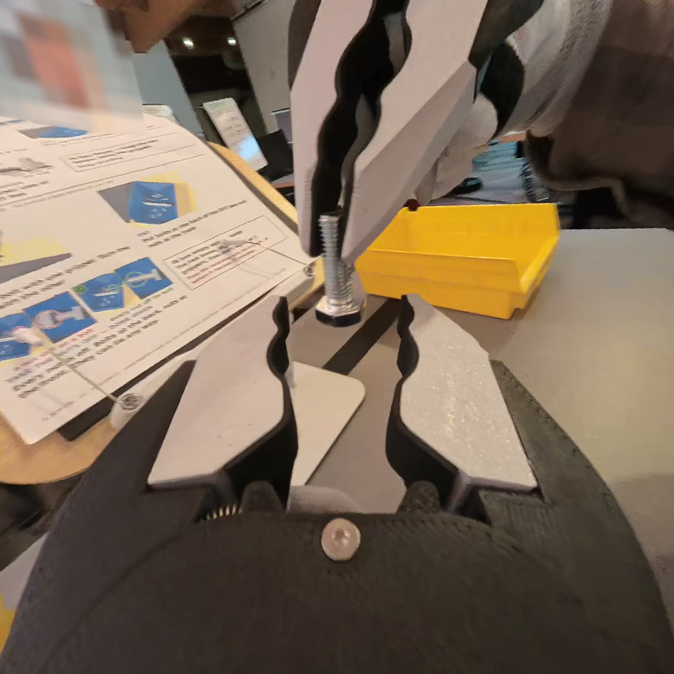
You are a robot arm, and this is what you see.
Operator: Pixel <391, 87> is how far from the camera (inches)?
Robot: 3.5 in
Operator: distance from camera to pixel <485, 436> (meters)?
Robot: 0.070 m
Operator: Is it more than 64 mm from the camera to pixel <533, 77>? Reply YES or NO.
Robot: YES
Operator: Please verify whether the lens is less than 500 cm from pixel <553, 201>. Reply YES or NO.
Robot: YES
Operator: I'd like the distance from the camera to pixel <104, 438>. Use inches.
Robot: 8.6 in
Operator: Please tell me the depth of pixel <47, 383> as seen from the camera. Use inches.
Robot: 8.4 in
